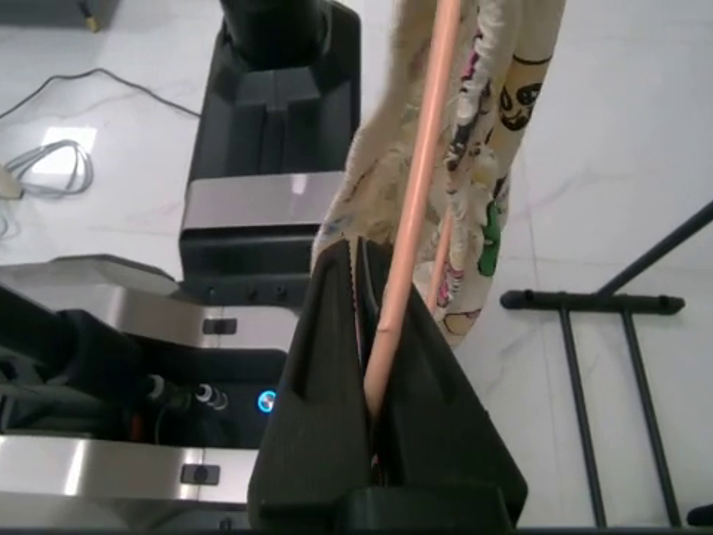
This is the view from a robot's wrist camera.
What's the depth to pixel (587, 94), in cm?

Roughly 146.3 cm.

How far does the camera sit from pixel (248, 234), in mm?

It's about 391 mm away.

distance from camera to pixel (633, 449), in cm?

The camera is 104.2 cm from pixel (633, 449).

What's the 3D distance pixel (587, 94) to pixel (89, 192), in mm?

Somewhere around 1441 mm.

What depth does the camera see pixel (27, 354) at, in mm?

The depth is 206 mm.

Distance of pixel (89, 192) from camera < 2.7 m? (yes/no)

Yes

